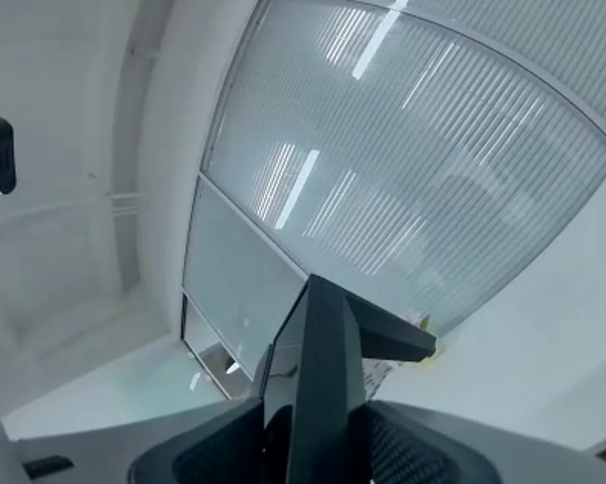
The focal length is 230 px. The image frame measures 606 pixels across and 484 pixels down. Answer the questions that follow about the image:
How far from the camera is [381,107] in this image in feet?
2.33

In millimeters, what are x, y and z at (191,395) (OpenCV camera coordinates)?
(-1079, 1402, 1748)

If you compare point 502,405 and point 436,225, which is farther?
point 436,225

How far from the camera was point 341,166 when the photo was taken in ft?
2.72

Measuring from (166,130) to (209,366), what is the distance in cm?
209.4

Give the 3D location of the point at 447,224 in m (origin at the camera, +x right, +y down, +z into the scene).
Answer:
(0.436, -0.067, 0.647)

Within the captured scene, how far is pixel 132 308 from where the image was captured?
2263 mm

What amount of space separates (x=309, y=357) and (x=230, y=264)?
49.85 inches

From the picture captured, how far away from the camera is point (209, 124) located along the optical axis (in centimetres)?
120.0

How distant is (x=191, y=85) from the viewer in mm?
1276

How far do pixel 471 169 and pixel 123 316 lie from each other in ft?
10.27

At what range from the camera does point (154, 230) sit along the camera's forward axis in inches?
74.97

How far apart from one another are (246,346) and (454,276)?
49.21 inches

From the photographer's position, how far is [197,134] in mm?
1296

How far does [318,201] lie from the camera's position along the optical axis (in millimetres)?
908

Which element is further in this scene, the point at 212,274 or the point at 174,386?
the point at 174,386

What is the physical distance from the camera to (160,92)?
1513 mm

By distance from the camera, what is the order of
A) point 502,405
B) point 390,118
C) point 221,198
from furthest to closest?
point 221,198, point 390,118, point 502,405

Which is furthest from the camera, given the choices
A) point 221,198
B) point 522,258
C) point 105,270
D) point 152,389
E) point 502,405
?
point 105,270

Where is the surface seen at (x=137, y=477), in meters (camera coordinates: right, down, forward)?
(-0.042, 0.055, 0.032)

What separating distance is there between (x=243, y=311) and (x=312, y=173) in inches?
34.64

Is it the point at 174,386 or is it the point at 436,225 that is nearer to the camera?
the point at 436,225

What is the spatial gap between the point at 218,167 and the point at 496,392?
1.41m
